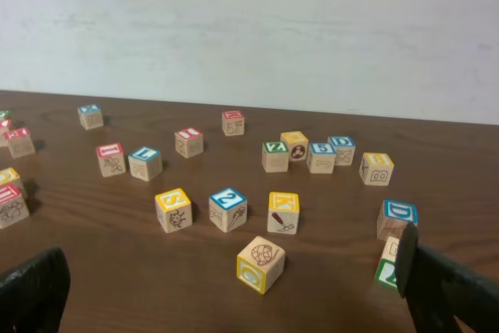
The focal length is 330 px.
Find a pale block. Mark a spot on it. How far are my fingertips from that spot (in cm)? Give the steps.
Where the fingertips would meet: pixel (229, 278), depth ≈ 9.5 cm
Pale block: pixel (284, 200), depth ≈ 33.5 cm
Forward = object depth - fingertip depth = 33.5 - 9.5 = 24.0 cm
Right of the fingertips ≈ 5.6 cm
Down from the fingertips ≈ 0.8 cm
Straight-line distance = √(forward² + right² + down²) = √(24.0² + 5.6² + 0.8²) = 24.7 cm
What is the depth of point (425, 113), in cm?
57.2
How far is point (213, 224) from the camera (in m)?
0.349
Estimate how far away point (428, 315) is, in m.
0.083
